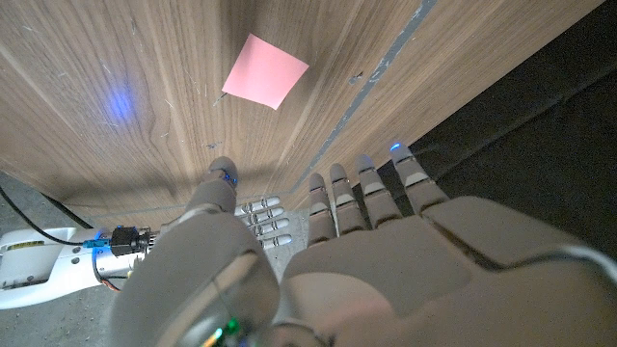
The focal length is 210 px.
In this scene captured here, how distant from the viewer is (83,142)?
27.1 cm

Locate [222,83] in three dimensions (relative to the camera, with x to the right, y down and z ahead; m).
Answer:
(-0.093, -0.100, 0.244)

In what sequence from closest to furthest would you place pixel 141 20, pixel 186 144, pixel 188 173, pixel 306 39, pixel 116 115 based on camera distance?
pixel 141 20 → pixel 306 39 → pixel 116 115 → pixel 186 144 → pixel 188 173

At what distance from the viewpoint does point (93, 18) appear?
0.537 feet

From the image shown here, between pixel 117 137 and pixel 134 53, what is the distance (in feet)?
0.443

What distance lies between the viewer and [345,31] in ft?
0.733

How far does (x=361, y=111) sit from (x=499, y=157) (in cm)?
27.3

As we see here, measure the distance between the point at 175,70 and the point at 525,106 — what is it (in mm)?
509

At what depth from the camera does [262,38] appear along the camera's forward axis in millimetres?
208

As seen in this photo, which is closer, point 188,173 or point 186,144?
point 186,144

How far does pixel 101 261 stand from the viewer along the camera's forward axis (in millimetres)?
304

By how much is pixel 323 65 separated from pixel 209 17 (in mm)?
127

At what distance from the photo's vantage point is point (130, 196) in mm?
432

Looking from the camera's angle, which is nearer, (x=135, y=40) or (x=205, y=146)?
(x=135, y=40)

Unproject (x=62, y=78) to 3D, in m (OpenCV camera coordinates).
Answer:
(-0.221, -0.085, 0.197)

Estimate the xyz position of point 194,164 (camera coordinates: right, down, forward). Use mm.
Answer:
(-196, -24, 383)

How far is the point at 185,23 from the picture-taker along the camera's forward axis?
0.181 m

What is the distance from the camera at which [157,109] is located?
25.4 centimetres

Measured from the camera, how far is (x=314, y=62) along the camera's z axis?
249 millimetres

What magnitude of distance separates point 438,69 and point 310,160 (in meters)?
0.274

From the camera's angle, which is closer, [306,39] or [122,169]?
[306,39]

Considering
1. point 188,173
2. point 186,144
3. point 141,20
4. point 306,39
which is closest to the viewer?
point 141,20

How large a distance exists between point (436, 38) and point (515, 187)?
0.296 metres
